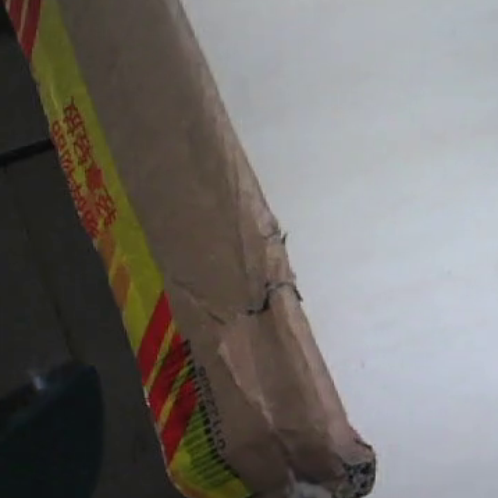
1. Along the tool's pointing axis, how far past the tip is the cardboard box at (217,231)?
8.8 centimetres ahead.
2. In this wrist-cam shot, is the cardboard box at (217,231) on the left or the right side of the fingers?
Easy: left.
